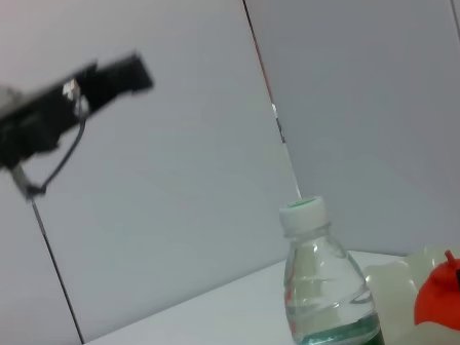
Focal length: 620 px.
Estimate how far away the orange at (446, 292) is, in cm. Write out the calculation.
Physical size ≈ 6.2 cm
Edge pixels: (441, 325), (453, 256)
Size in pixels = √((453 - 441)² + (325 - 256)²) = 70 px
Depth = focal length × physical size / size in pixels = 620 × 6.2 / 70 = 54.9 cm
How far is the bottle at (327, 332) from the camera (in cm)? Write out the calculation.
Physical size ≈ 5.8 cm
Edge pixels: (294, 342), (378, 319)
Size in pixels = √((378 - 294)² + (342 - 319)²) = 87 px
Depth = focal length × physical size / size in pixels = 620 × 5.8 / 87 = 41.3 cm
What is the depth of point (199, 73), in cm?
96.3
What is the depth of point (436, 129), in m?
0.724
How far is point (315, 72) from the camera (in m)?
0.890
